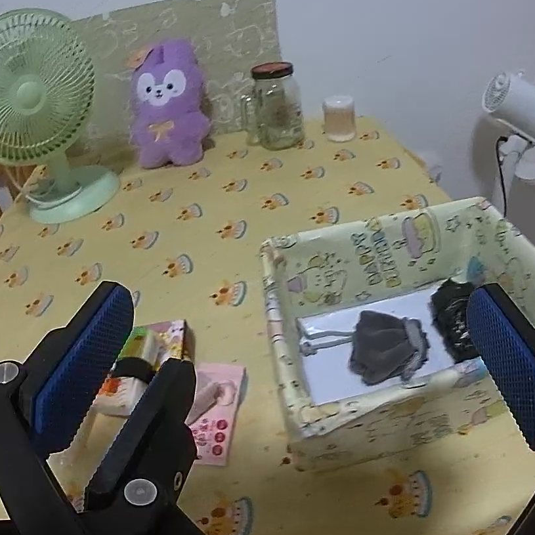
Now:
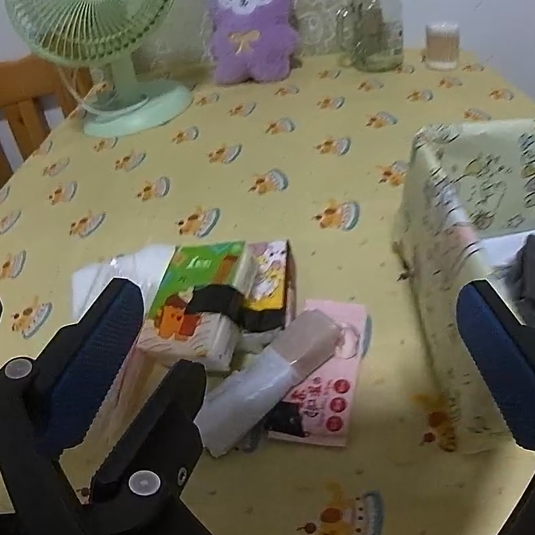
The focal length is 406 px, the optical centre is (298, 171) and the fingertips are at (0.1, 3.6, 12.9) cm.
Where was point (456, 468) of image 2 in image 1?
[305, 482]
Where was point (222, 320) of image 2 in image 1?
[135, 381]
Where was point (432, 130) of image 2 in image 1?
[273, 241]
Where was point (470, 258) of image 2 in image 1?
[275, 345]
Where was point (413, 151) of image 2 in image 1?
[260, 257]
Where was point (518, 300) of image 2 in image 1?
[350, 362]
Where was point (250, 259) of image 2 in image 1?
[153, 338]
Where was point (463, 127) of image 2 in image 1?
[299, 235]
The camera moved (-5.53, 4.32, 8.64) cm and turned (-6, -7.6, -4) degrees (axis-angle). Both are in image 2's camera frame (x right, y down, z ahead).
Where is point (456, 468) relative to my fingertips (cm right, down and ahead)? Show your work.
Match in image 1: (305, 482)
Lens distortion: too large to triangulate
Estimated depth: about 14.4 cm
Right of the camera: about 7.5 cm
Down from the camera: about 14.2 cm
From the fingertips = (right, down, depth) - fingertips = (7.5, 14.2, 14.4) - (0.1, 3.6, 12.9) = (7.4, 10.6, 1.5) cm
If I closed now, would that point be between the fingertips? no
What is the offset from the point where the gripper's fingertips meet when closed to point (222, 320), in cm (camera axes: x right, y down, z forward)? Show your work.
Match in image 1: (135, 381)
Lens distortion: too large to triangulate
Estimated depth: about 19.0 cm
Right of the camera: about -3.8 cm
Down from the camera: about 7.4 cm
From the fingertips = (right, down, depth) - fingertips = (-3.8, 7.4, 19.0) - (0.1, 3.6, 12.9) = (-3.9, 3.8, 6.1) cm
If I closed now, would that point be between the fingertips? no
